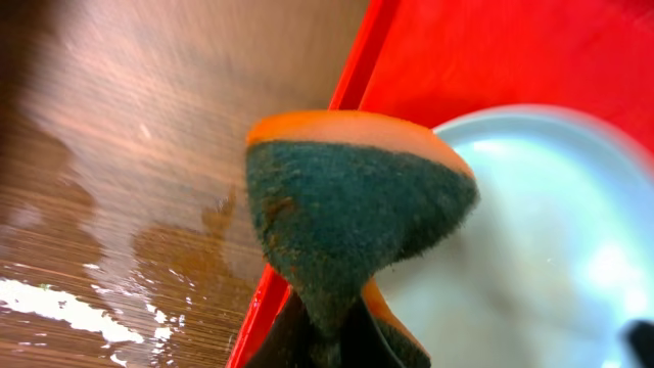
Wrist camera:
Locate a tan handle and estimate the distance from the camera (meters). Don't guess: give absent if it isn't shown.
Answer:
absent
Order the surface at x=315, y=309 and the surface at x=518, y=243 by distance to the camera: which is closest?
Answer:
surface at x=315, y=309
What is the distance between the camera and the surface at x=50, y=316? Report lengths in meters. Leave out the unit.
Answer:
0.143
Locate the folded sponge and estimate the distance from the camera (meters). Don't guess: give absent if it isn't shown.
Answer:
x=352, y=221, 0.072 m
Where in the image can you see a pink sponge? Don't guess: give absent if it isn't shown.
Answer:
absent
